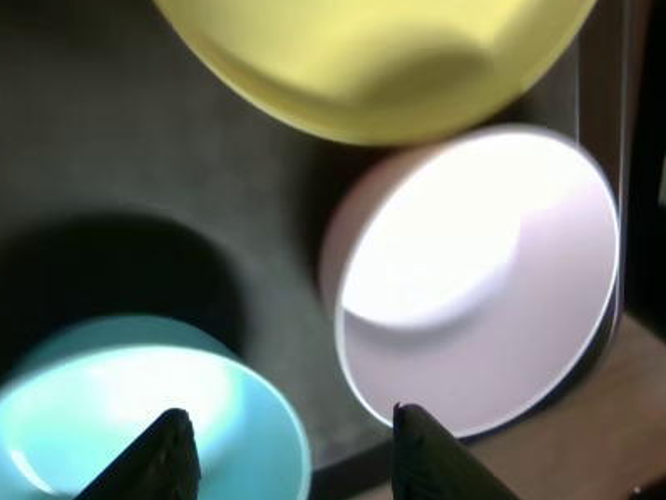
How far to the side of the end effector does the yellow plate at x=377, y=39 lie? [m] Right by 0.035 m
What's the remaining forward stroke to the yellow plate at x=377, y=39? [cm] About 14.4 cm
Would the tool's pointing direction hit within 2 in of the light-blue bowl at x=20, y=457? No
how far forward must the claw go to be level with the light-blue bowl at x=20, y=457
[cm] About 7.8 cm
